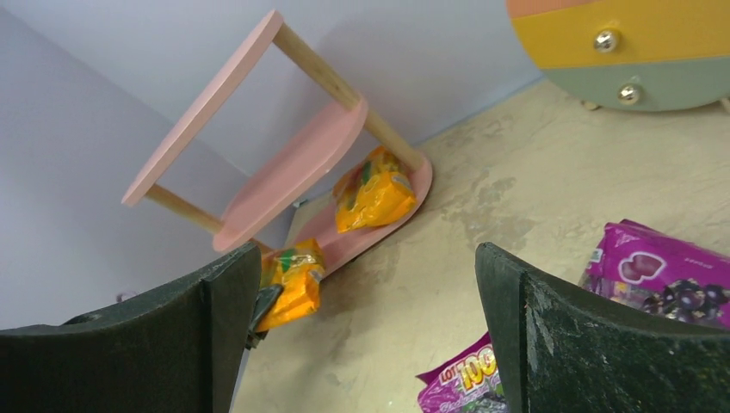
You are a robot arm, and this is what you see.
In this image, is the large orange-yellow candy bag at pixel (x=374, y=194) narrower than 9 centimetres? No.
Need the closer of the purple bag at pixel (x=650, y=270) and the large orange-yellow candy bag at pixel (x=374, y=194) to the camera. purple bag
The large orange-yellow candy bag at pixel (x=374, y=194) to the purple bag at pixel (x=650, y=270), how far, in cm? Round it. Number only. 38
